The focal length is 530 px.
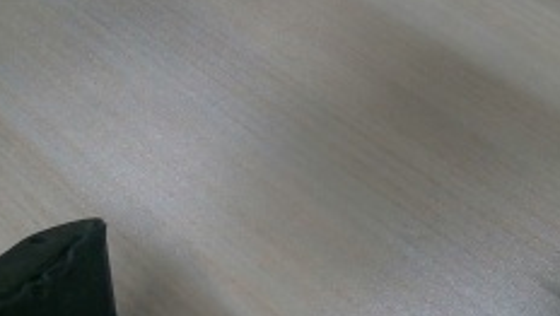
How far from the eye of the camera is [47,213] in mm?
119

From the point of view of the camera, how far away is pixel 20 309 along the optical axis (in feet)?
0.21

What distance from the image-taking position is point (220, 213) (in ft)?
0.38

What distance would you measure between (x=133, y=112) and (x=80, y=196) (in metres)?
0.02

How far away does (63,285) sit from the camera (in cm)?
7.2

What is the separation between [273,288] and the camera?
10.7 centimetres

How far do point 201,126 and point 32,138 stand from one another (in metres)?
0.04

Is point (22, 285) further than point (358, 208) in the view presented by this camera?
No

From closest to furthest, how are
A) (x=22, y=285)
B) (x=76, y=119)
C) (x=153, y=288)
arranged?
(x=22, y=285) → (x=153, y=288) → (x=76, y=119)

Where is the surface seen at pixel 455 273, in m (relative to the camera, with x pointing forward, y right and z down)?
(0.105, 0.036, 0.024)

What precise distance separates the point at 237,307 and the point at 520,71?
89 millimetres

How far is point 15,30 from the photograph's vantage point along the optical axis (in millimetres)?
146

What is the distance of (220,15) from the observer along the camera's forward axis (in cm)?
14.3

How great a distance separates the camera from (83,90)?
0.13 metres

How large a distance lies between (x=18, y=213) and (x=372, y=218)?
7.8cm

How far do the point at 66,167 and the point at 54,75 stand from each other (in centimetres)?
2.7

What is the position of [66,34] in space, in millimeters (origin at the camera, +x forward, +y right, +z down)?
(144, -55, -32)

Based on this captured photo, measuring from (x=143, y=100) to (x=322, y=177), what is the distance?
4.8 cm

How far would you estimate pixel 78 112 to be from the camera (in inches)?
5.17

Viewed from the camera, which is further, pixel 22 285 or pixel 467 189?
pixel 467 189

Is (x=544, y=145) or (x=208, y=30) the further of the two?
(x=208, y=30)

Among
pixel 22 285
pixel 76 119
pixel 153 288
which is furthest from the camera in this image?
pixel 76 119

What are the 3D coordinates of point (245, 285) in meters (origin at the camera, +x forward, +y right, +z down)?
(0.107, -0.007, 0.026)
